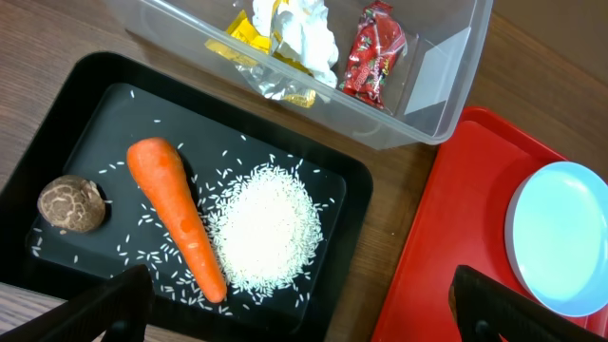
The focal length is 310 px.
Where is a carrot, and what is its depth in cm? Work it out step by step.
Position in the image: (155, 164)
Edges: (142, 139), (222, 299)
Span in pixels = sqrt((222 - 142)^2 + (299 - 139)^2) = 179 px
Real span ≈ 14.8 cm
Depth = focal length * real span / span in pixels = 310 * 14.8 / 179 = 25.6 cm
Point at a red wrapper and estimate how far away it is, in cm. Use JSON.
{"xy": [378, 44], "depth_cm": 32.2}
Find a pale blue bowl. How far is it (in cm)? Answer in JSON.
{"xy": [556, 228], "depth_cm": 39.1}
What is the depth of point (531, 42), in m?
0.420
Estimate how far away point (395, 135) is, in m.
0.262
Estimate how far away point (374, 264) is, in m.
0.326
